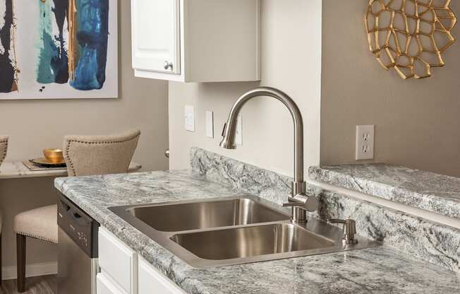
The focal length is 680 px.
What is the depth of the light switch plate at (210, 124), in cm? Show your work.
Endpoints: (209, 110), (210, 137)
True size: about 11.7 cm
Apparent size = sqrt((210 - 209)^2 + (137 - 110)^2) = 27 px
Distance from the camera = focal length * true size / apparent size = 680 * 11.7 / 27 = 294.7 cm
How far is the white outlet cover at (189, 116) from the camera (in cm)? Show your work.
Endpoints: (189, 105), (189, 131)
True size: about 12.1 cm
Apparent size = 131 - 105 = 26 px
Distance from the camera = focal length * true size / apparent size = 680 * 12.1 / 26 = 316.5 cm
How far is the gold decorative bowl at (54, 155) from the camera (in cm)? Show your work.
Endpoints: (43, 155), (63, 155)
True size: about 12.5 cm
Apparent size = 63 - 43 = 20 px
Distance from the camera = focal length * true size / apparent size = 680 * 12.5 / 20 = 425.0 cm
